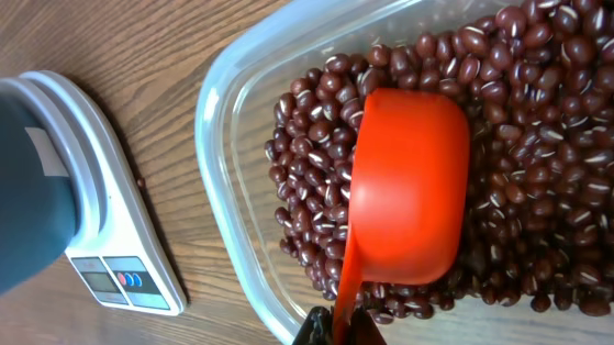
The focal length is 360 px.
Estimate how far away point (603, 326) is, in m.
0.144
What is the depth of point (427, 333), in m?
0.190
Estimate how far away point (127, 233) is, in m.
0.278
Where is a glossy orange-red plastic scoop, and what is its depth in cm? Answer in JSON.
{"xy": [411, 157], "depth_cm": 9.3}
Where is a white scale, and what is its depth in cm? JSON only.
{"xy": [115, 254], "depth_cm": 30.2}
